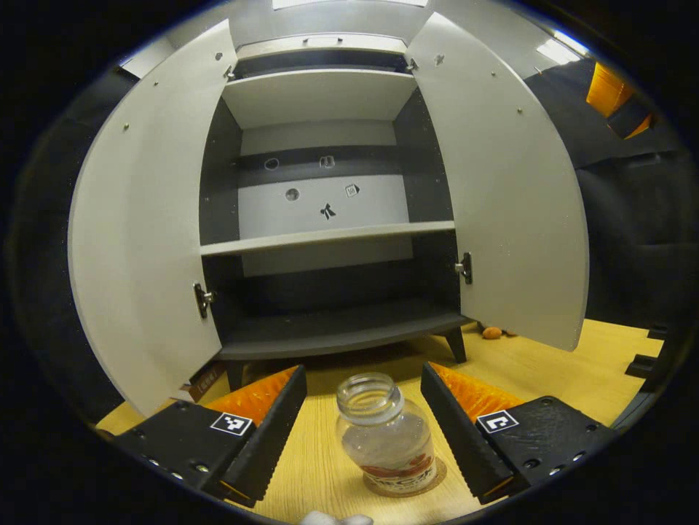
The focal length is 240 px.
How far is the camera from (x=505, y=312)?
0.964 feet

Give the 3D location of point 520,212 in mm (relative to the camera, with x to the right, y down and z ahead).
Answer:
(224, -78, 246)

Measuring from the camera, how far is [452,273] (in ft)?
1.434

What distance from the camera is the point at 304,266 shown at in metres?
0.605

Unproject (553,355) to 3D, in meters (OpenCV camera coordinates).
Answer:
(0.453, 0.238, 0.335)

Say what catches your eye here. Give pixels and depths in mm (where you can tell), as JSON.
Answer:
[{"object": "bottle", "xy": [386, 434]}, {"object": "table", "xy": [553, 368], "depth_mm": 290}, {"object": "cabinet", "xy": [328, 240], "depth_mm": 380}, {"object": "round coaster", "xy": [439, 477]}]

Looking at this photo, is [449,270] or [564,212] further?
[449,270]

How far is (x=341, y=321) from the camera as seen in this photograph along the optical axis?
48.7 centimetres

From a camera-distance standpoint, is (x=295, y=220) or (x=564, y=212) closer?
(x=564, y=212)

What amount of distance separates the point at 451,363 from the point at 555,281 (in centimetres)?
32.5

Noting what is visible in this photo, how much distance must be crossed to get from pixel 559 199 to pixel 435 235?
1.053ft

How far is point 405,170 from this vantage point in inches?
24.14

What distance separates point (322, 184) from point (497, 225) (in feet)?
1.553

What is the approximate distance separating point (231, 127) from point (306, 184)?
29.5 centimetres

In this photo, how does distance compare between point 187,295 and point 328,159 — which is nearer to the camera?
point 187,295

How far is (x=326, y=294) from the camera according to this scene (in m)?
0.623

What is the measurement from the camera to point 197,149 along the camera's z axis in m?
0.290

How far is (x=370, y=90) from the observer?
17.69 inches
